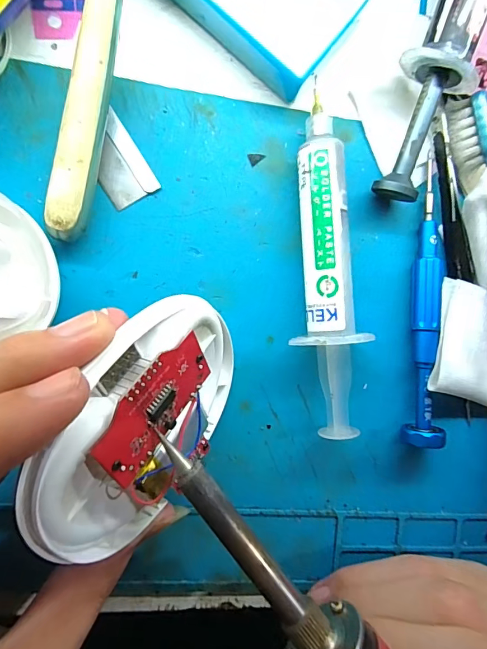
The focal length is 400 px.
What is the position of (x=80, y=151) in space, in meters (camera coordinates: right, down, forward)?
(-0.056, -0.059, 0.137)

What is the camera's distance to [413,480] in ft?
0.575

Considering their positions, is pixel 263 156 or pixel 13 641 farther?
pixel 263 156

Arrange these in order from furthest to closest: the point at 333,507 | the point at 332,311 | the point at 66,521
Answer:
the point at 333,507, the point at 332,311, the point at 66,521

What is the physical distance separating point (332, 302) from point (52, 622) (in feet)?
0.440

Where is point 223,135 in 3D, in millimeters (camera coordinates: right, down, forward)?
(-8, -75, 160)

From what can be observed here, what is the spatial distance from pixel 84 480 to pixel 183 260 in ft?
0.285

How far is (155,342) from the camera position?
4.60 inches

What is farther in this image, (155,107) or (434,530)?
(434,530)

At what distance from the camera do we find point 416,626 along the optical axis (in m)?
0.126

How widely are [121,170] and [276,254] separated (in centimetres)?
6.8

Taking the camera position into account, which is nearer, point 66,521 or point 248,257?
point 66,521

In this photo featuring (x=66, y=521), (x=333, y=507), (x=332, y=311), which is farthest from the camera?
(x=333, y=507)

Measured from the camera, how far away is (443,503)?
0.581ft

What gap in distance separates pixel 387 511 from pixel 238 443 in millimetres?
73

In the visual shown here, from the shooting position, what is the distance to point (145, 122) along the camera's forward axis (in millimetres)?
155

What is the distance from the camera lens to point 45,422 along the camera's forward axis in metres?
0.086

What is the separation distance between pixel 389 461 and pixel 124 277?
0.135m

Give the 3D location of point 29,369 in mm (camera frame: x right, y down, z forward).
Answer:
(-50, 10, 93)

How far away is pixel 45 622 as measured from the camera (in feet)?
0.382

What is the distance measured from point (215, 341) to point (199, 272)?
0.033 m

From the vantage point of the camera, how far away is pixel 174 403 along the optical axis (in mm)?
118

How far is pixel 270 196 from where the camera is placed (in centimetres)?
16.4
